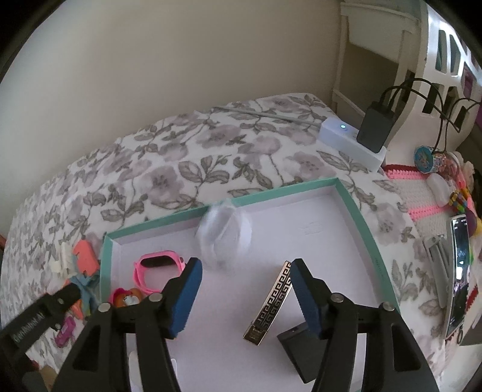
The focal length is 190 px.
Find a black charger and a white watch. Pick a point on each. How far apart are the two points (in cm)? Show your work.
Black charger: at (376, 128), depth ≈ 18.6 cm
White watch: at (224, 234), depth ≈ 18.1 cm
Gap across the image ≈ 24.3 cm
Depth gap = 18.6 - 18.1 = 0.5 cm
Total distance = √(gap across the image² + depth gap²) = √(24.3² + 0.5²) = 24.3 cm
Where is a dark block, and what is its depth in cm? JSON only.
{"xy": [300, 346], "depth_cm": 11.3}
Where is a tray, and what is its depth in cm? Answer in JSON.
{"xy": [356, 205], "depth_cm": 17.4}
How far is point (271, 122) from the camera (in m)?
0.307
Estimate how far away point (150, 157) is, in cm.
28.8
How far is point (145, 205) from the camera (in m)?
0.235
